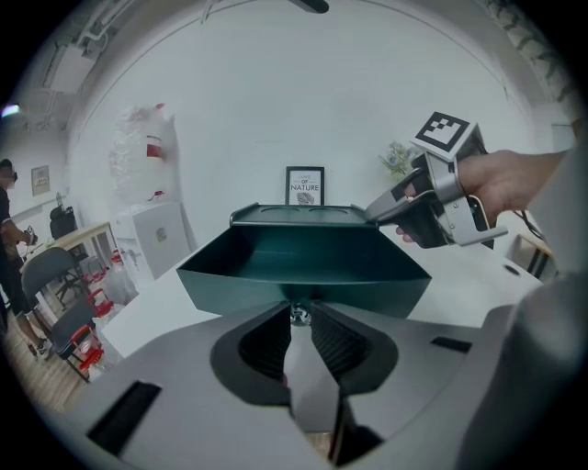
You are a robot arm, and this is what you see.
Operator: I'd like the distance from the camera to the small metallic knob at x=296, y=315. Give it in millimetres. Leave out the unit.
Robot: 110
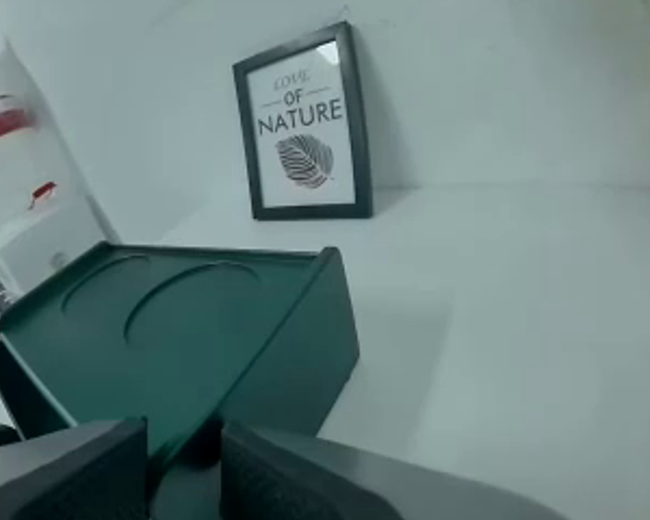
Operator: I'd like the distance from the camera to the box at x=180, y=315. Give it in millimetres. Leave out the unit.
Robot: 151
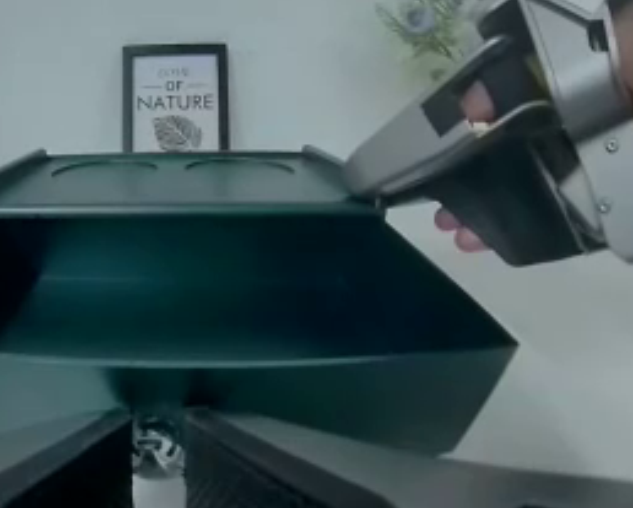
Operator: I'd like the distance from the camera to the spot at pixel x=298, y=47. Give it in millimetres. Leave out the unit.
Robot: 522
